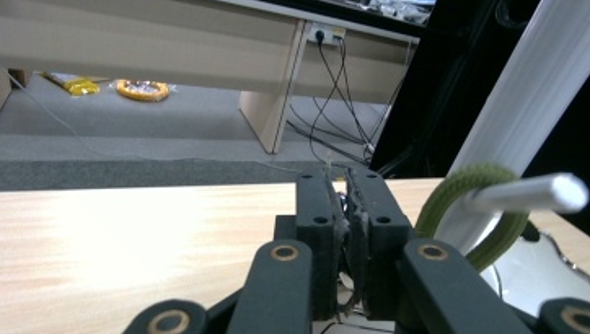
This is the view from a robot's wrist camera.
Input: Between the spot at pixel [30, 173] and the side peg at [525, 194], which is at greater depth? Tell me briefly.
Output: Looks like the spot at pixel [30, 173].
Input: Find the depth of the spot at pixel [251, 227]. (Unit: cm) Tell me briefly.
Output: Around 36.4 centimeters.
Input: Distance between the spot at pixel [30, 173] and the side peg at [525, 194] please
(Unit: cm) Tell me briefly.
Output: 158.6 centimeters
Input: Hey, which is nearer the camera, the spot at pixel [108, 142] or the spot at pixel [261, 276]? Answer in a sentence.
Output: The nearer one is the spot at pixel [261, 276].
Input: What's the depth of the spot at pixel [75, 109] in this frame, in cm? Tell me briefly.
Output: 176.3 centimeters from the camera.
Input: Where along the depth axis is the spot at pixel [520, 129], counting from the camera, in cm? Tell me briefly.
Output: Somewhere near 9.9 centimeters.
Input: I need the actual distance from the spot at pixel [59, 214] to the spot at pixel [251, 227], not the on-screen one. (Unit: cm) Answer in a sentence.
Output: It comes to 17.1 centimeters.
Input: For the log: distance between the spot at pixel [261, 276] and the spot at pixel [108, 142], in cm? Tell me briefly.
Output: About 174.2 centimeters.
